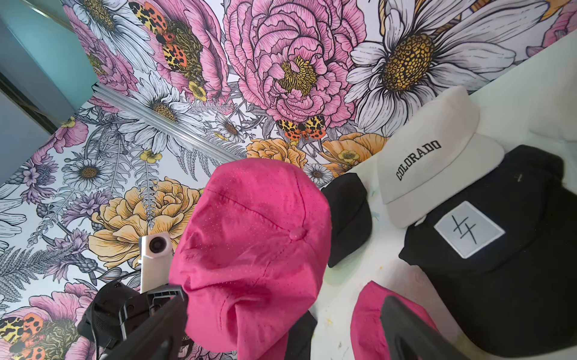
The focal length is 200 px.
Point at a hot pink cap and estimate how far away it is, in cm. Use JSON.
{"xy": [367, 333], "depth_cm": 27.4}
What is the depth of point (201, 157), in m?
0.814
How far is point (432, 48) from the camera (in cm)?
35.5
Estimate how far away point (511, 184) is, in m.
0.235
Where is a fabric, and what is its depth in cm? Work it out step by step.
Location: (345, 191)
Edges: (344, 174), (350, 253)
Apparent size = sqrt((350 - 344)**2 + (253 - 174)**2) = 79 px
True size ~ 19.2 cm
Distance = focal length * true size / apparent size = 200 * 19.2 / 79 = 48.6 cm
